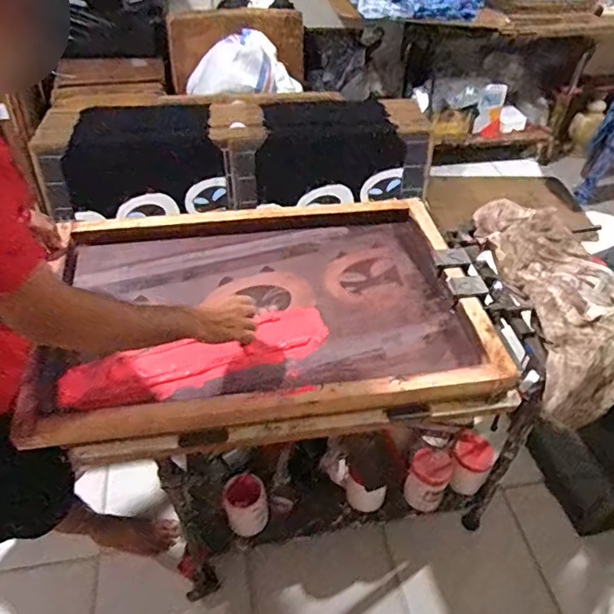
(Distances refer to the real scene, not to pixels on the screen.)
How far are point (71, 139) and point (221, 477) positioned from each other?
1.591 m

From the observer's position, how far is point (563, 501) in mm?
1556

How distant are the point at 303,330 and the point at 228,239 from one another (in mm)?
377

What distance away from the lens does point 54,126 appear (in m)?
2.285

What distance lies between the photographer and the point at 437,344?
1.090 metres

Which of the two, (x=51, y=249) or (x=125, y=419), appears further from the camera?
(x=51, y=249)

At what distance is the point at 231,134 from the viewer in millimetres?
2108

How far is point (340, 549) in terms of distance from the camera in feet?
4.885

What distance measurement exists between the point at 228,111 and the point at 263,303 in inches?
59.38

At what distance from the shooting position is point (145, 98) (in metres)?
2.592

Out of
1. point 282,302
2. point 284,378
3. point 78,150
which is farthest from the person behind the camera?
point 78,150

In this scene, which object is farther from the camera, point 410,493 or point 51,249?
point 410,493

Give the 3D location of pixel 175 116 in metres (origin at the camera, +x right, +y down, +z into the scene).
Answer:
(-0.594, -0.862, 2.501)

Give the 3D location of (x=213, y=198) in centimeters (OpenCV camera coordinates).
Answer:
(-37.5, -43.3, 219.5)

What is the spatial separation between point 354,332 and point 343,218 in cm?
39.7

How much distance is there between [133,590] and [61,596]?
0.672 feet

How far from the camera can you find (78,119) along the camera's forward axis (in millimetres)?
2313

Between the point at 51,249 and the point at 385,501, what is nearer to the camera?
the point at 51,249

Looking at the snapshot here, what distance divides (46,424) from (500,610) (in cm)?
128.0

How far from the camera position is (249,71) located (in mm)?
2397

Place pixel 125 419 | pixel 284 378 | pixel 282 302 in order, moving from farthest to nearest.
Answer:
pixel 282 302 > pixel 284 378 > pixel 125 419

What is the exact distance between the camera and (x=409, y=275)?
1214 mm

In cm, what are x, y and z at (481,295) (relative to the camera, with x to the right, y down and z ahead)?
(36.9, -2.4, 114.4)
